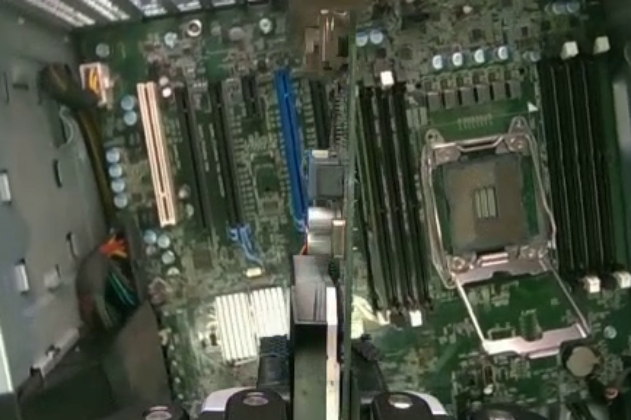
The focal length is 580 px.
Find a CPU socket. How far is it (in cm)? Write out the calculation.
Pixel: (487, 203)
Endpoints: (467, 141), (529, 357)
Span in pixels = sqrt((529 - 467)^2 + (357 - 141)^2) = 225 px
Real span ≈ 12.9 cm
Distance from the camera = focal length * real span / span in pixels = 580 * 12.9 / 225 = 33.3 cm
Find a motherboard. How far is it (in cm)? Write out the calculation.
Pixel: (490, 247)
Endpoints: (145, 254), (617, 152)
Span in pixels = sqrt((617 - 145)^2 + (254 - 152)^2) = 483 px
Real span ≈ 30.0 cm
Distance from the camera = focal length * real span / span in pixels = 580 * 30.0 / 483 = 36.0 cm
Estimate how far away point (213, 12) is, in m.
0.34
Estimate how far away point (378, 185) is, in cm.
35.1
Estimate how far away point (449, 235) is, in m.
0.36
